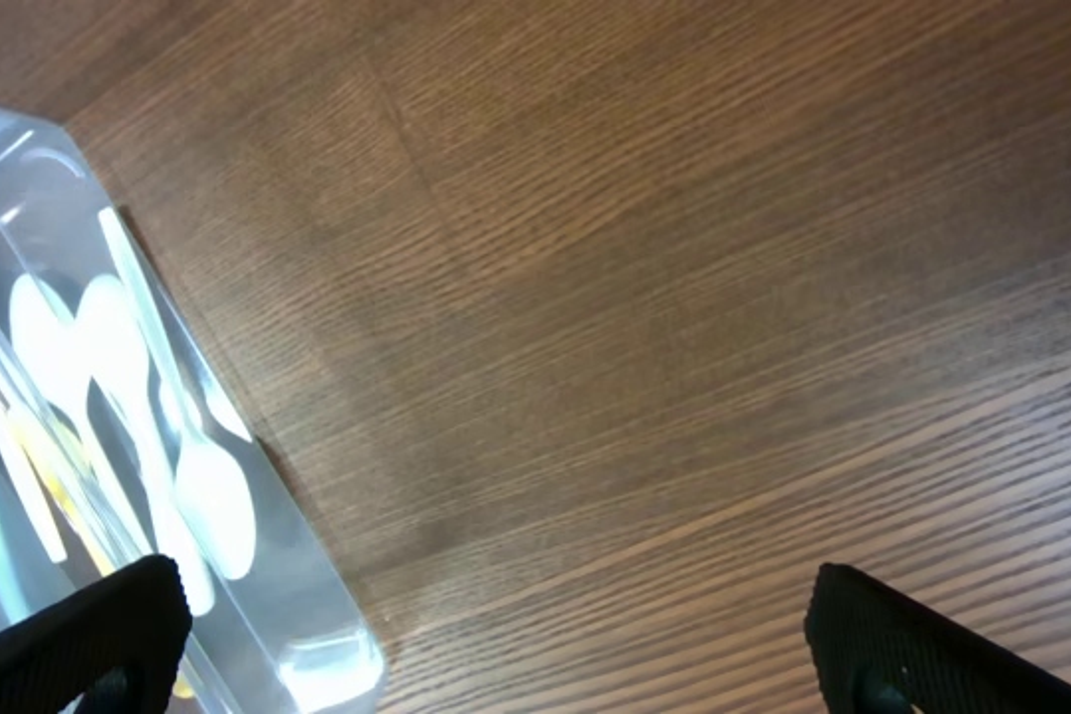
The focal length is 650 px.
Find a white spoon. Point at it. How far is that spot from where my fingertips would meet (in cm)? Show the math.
Where the fingertips would meet: pixel (494, 591), depth ≈ 9.5 cm
White spoon: pixel (112, 344), depth ≈ 28.4 cm
Ahead = object depth − fingertip depth = 28.4 − 9.5 = 18.9 cm
Right of the fingertips ≈ -17.0 cm
Down from the fingertips ≈ -4.0 cm
Total distance = √(ahead² + right² + down²) = √(18.9² + (-17.0)² + (-4.0)²) = 25.7 cm
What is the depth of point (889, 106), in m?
0.217
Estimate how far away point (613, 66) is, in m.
0.230
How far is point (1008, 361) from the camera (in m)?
0.224
